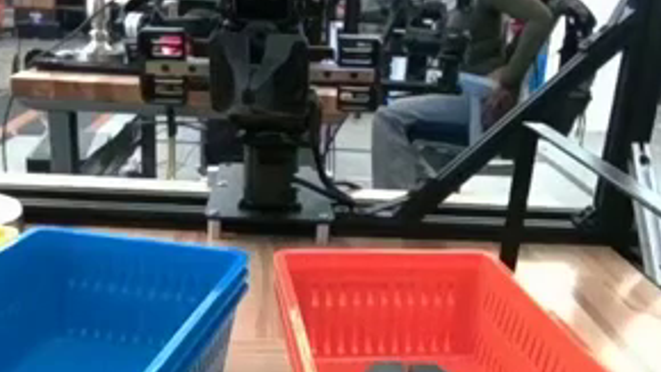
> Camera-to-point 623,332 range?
23.0 inches
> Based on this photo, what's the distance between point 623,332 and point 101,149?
71.4 inches
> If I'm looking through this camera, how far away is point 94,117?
85.3 inches
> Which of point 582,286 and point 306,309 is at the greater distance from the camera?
Point 582,286
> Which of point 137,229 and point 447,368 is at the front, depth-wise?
Point 447,368
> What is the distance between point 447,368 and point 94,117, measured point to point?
74.0 inches
